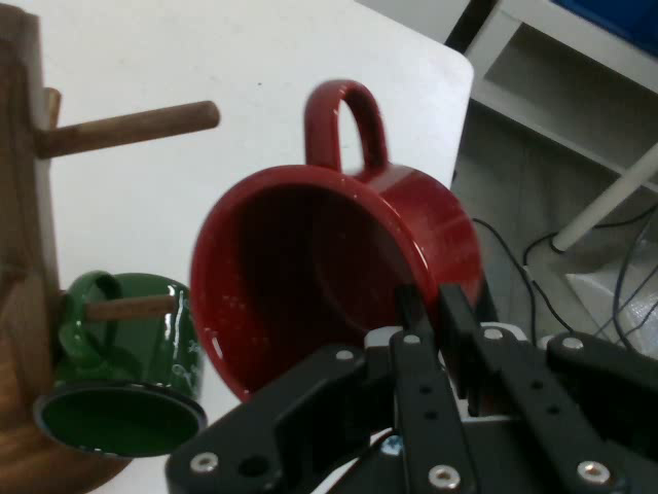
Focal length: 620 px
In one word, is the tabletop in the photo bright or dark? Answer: Bright
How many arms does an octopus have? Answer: Eight arms
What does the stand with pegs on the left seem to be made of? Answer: Brown wood
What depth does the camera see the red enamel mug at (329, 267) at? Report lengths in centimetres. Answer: Around 26.9 cm.
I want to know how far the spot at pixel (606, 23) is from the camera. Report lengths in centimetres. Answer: Around 101.3 cm.
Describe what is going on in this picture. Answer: A black gripper is holding a red mug by its rim above a white table. On the left, a green mug hangs from a peg on a wooden stand. Dark cables and white furniture can be seen on the right, beyond the table's edge.
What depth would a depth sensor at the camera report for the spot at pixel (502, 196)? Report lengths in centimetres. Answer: Around 126.6 cm.
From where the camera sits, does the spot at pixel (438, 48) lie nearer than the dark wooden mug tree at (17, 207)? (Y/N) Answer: N.
